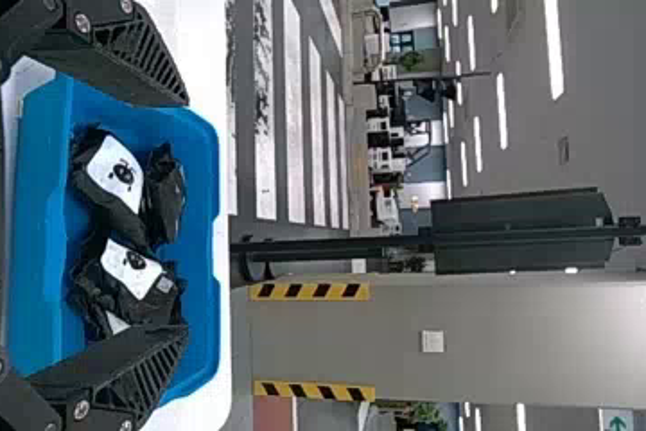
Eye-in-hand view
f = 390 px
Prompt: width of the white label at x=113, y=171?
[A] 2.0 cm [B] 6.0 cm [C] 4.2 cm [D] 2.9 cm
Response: B

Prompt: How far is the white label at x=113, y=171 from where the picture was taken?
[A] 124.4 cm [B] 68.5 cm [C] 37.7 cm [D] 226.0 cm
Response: C

